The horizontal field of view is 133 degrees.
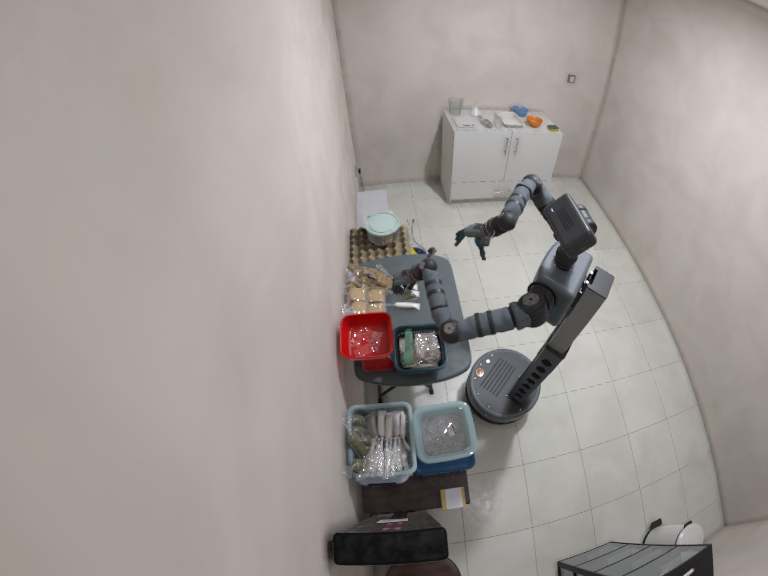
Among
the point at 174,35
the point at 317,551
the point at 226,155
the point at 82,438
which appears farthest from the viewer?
the point at 317,551

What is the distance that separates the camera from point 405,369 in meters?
1.42

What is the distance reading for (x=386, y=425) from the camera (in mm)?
1231

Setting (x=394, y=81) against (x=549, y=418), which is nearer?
(x=549, y=418)

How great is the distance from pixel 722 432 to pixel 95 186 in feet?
10.27

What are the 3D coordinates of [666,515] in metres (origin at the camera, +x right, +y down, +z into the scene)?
(1.874, 1.509, 1.227)

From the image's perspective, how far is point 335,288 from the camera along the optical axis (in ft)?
4.55

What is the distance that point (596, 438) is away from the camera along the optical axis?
1.67 metres

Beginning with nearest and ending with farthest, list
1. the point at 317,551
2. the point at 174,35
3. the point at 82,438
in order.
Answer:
the point at 82,438
the point at 174,35
the point at 317,551

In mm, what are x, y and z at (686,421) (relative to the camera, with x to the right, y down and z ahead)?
(2248, 992, 1571)

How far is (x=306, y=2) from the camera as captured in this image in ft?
3.29

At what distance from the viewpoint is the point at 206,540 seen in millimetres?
265

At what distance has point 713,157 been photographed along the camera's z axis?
4.346 ft

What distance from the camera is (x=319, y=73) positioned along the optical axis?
1299 mm

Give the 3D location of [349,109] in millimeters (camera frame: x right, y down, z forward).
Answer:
(-303, -1570, 2603)

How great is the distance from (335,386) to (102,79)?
1130 mm

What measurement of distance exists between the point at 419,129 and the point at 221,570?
3166 mm

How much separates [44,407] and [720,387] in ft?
9.89

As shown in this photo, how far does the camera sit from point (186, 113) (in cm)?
32.9

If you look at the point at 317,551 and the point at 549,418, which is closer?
the point at 317,551

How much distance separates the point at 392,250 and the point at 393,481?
1.24 metres

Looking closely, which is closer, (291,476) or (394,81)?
(291,476)

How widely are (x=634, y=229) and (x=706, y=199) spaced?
0.94 meters
